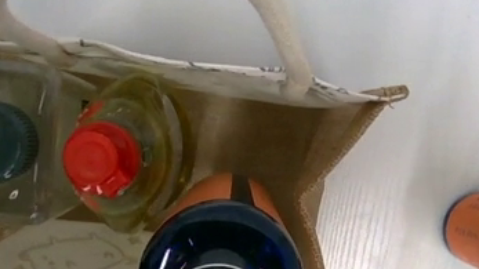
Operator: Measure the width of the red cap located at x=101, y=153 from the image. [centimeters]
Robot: About 3.1 cm.
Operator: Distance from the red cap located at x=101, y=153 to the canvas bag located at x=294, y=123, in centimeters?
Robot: About 22.8 cm.
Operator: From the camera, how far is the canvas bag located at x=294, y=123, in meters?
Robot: About 0.407 m.
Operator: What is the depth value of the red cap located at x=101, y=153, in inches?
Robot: About 8.1 in.
